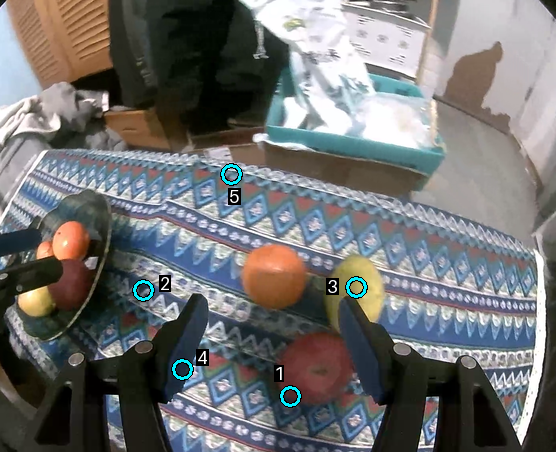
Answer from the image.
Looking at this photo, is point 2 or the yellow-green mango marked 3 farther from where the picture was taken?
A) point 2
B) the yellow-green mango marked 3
A
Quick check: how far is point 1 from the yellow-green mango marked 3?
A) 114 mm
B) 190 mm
A
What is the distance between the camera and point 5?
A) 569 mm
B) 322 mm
B
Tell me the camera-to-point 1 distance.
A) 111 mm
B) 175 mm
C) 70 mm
B
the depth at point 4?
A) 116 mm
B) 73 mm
B
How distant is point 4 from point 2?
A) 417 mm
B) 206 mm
B
